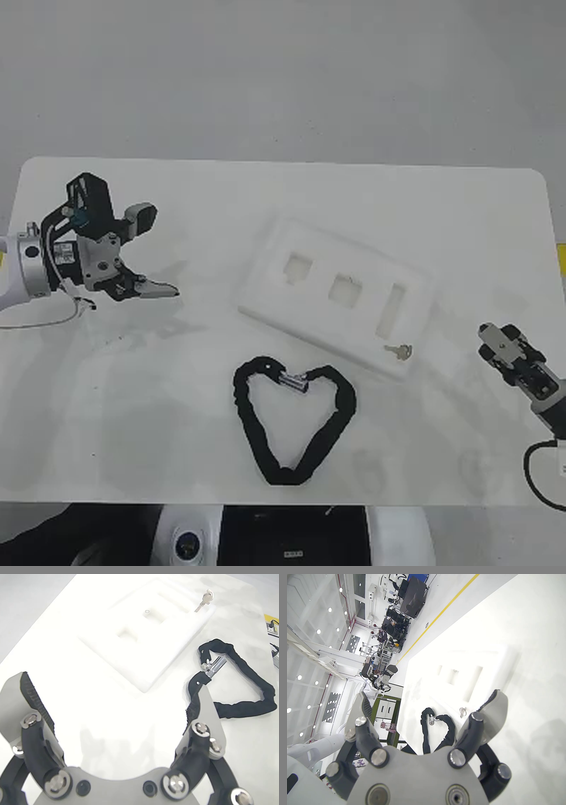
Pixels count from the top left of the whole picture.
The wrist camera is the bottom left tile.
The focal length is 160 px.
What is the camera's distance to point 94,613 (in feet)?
1.050

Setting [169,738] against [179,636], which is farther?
[179,636]

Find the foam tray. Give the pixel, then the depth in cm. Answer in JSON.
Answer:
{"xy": [147, 656], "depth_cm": 30.8}

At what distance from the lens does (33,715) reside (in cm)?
7.8

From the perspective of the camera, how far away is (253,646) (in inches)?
17.39

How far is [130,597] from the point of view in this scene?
0.365m

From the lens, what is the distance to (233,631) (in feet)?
1.476

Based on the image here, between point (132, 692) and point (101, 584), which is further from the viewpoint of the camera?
point (101, 584)

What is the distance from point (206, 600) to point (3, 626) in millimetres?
1342

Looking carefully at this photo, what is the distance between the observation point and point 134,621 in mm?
342

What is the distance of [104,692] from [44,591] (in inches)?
57.18

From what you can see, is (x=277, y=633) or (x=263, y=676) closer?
(x=263, y=676)

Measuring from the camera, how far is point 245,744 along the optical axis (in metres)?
0.320

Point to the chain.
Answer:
(256, 677)

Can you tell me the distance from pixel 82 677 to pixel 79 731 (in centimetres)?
10.3

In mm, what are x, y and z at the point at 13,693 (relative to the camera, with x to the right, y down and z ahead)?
(-68, 3, 75)

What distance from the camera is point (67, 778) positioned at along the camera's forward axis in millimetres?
60

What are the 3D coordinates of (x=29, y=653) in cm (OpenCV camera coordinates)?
(-22.8, -7.3, 29.0)

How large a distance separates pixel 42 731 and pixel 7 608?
5.079 ft
